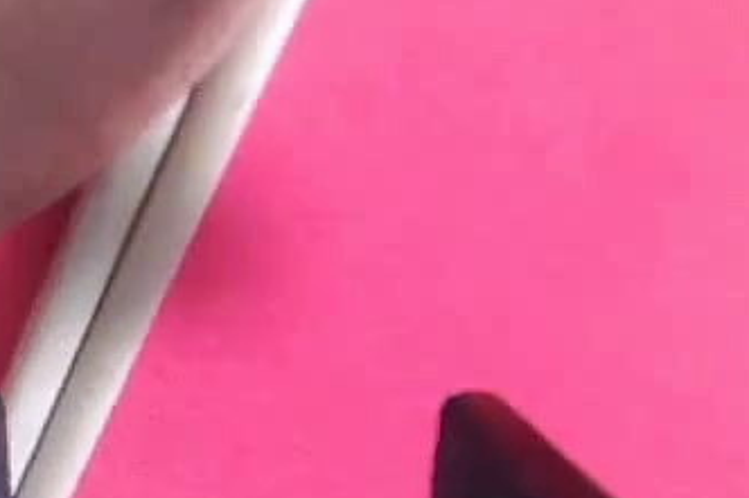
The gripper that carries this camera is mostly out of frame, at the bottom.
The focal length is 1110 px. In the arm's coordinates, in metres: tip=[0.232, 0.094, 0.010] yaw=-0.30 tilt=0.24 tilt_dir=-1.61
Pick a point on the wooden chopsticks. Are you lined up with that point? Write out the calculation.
Wooden chopsticks: pixel (179, 174)
Going straight down, the gripper lands at: (218, 351)
Error right in the image: about -0.005 m
Error up in the image: about 0.027 m
Image right, in the arm's axes = (cos(yaw), sin(yaw)) = (cos(-0.30), sin(-0.30)) = (0.955, -0.296)
Image up, in the arm's axes = (-sin(yaw), cos(yaw)) = (0.296, 0.955)
Move = error right * image right + error up * image up = -0.005 * (0.955, -0.296) + 0.027 * (0.296, 0.955) = (0.003, 0.027) m
New position = tip + move = (0.232, 0.094) + (0.003, 0.027) = (0.235, 0.121) m
Length of the move = sqrt(0.003^2 + 0.027^2) = 0.027 m
Lined up (within 0.02 m)? 0.027 >= 0.02, so no
